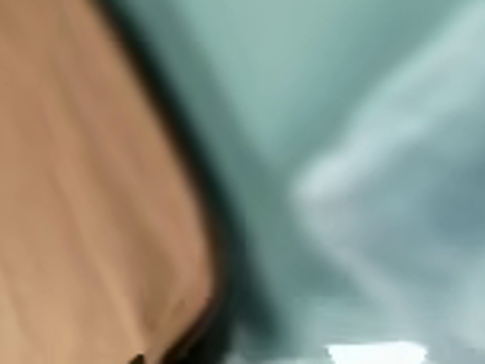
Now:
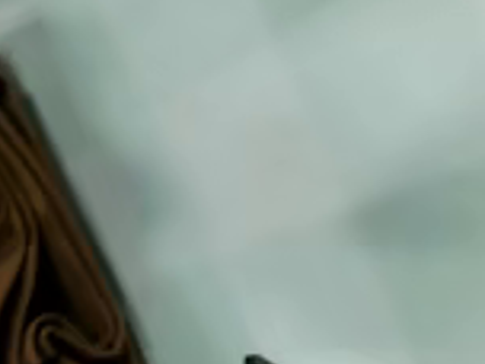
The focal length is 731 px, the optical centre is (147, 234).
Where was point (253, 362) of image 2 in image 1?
on the gripper
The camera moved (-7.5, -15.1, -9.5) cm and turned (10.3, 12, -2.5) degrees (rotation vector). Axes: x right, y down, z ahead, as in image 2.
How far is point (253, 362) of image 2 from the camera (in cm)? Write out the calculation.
Match in image 1: it moves with the camera, so can't triangulate
Estimated depth ≈ 18.8 cm
